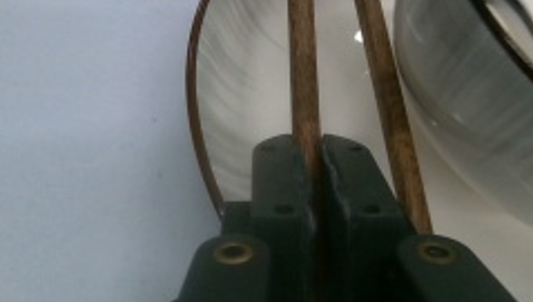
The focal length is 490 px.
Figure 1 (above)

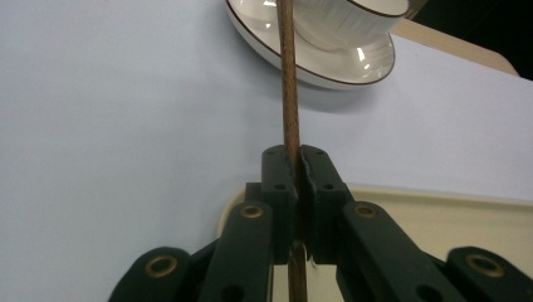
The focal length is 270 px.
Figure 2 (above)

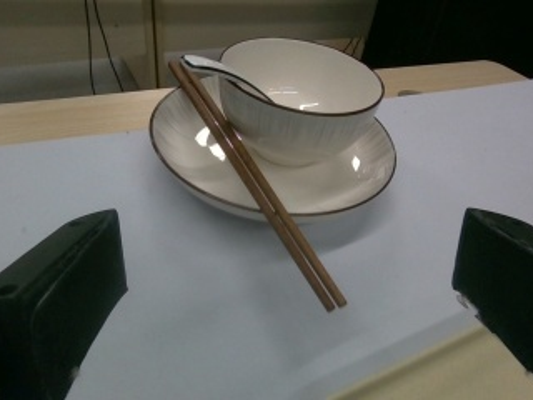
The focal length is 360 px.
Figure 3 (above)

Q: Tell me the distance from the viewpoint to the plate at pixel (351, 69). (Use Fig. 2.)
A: 263 mm.
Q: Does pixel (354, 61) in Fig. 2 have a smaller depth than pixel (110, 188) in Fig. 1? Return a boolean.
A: False
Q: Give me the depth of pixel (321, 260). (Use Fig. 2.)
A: 77 mm.
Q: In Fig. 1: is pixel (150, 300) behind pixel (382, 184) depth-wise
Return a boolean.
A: True
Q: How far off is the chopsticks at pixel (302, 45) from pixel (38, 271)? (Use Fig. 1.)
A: 87 mm.
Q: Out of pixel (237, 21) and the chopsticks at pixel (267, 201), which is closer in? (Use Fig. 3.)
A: The chopsticks at pixel (267, 201).
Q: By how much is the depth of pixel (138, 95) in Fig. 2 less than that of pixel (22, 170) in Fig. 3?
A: 64 mm.
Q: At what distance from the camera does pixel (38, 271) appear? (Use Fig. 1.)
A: 120 mm.
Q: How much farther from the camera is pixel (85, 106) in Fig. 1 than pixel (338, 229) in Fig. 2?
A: 70 mm.
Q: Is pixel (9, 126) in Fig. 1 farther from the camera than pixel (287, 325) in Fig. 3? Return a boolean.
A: False
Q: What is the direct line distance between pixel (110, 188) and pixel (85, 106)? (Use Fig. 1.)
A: 28 mm.
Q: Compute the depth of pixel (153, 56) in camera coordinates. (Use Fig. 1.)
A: 156 mm.
